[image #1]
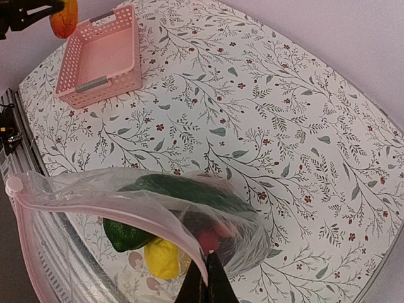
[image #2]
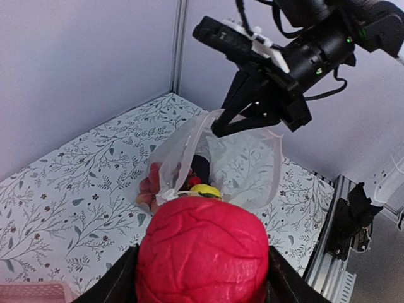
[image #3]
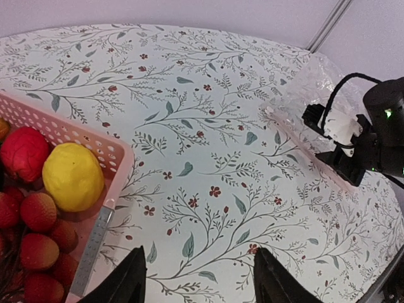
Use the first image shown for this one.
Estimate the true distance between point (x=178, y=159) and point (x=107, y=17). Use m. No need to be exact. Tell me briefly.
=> 0.49 m
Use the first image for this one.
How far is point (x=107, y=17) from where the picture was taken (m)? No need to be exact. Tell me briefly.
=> It's roughly 0.52 m from the lens.
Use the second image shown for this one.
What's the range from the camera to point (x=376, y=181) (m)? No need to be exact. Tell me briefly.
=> Maybe 0.34 m.
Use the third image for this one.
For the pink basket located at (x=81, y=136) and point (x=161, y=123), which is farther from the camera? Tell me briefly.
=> My answer is point (x=161, y=123).
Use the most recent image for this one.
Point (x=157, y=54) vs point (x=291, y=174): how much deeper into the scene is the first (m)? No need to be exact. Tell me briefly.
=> Depth difference is 0.05 m.
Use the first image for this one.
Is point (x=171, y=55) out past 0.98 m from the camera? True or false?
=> False
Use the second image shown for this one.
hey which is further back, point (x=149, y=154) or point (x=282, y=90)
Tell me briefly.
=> Point (x=149, y=154) is the farther one.
